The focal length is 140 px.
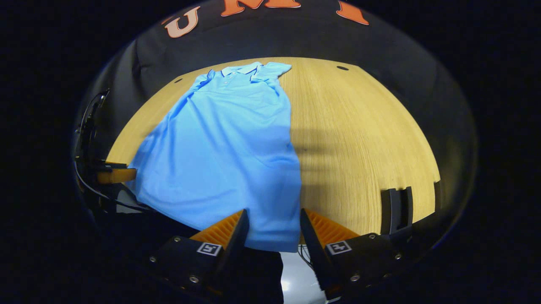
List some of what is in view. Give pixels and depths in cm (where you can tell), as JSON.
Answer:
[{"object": "black bracket", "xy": [397, 209]}, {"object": "shirt", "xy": [228, 147], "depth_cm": 18.6}]

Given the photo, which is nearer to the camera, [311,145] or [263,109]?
[311,145]

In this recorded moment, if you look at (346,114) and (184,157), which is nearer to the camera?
(184,157)

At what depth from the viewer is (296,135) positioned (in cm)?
19.6

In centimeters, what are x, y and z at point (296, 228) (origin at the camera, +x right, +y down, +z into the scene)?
(2.7, 8.8, 12.4)

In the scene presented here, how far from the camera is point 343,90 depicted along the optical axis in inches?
10.74

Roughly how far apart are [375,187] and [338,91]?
10.36 inches

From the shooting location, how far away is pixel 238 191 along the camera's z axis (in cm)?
15.0

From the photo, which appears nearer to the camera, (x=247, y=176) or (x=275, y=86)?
(x=247, y=176)

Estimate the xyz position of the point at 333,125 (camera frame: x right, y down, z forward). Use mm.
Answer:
(103, -57, 203)

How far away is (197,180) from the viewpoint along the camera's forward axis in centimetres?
16.1

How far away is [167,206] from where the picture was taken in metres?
0.138

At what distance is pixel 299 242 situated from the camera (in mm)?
114

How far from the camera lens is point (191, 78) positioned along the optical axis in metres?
0.460

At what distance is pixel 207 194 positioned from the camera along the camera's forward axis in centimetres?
15.0

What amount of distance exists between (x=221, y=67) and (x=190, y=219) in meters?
0.667

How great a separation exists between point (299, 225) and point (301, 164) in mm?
84

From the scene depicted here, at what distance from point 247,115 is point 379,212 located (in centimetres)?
26.7
